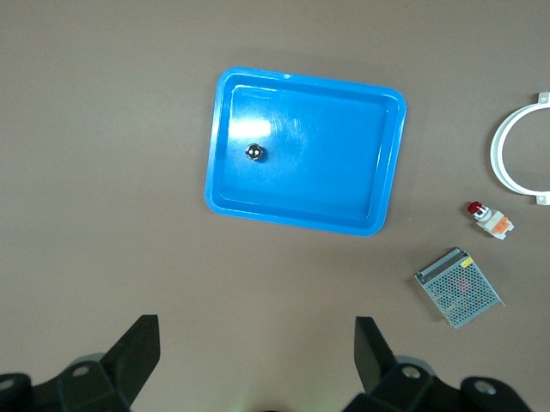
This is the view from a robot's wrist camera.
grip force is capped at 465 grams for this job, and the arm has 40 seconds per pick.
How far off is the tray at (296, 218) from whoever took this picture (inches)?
24.3 inches
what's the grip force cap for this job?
465 grams
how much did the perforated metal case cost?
i can't tell its price from a photo.
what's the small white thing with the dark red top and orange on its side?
it looks like a little bottle with a red cap.
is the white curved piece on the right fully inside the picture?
no, it's cut off by the right edge.
